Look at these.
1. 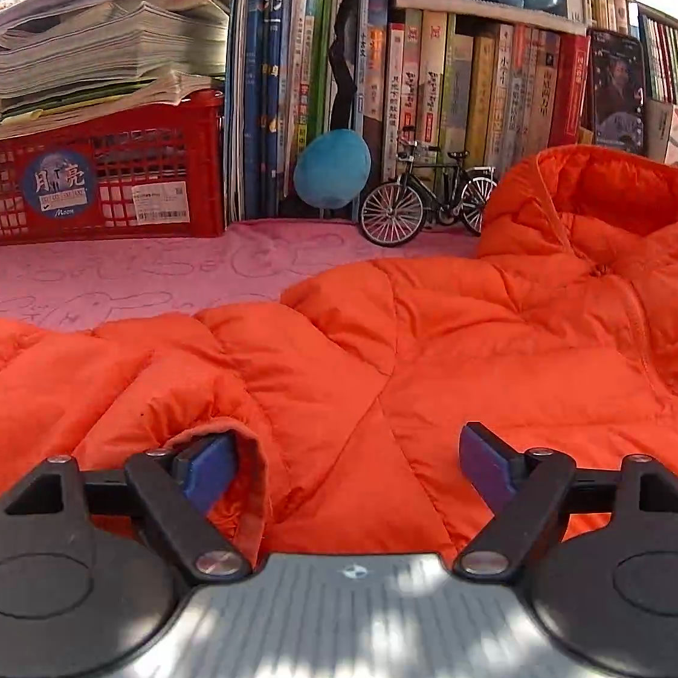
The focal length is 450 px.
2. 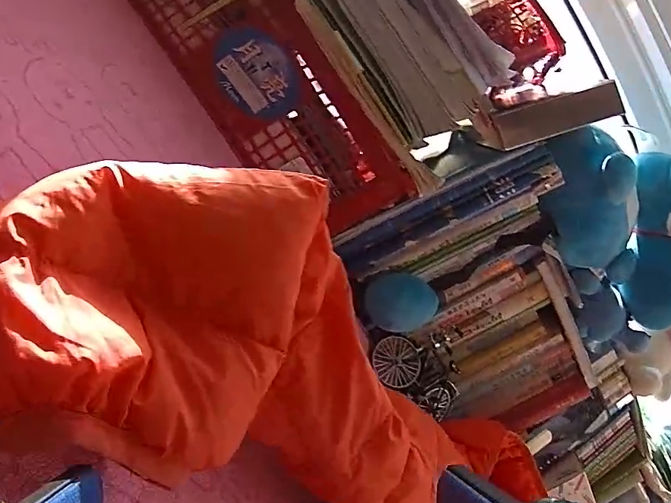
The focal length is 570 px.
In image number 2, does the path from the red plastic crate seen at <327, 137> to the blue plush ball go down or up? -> Down.
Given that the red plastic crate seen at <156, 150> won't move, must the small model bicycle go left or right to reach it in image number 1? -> Left.
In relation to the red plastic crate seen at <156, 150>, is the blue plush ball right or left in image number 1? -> Right.
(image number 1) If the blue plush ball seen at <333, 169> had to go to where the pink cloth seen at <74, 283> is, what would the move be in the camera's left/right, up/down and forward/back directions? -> Left: 219 mm, down: 101 mm, back: 47 mm.
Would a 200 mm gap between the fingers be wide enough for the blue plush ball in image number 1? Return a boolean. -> True
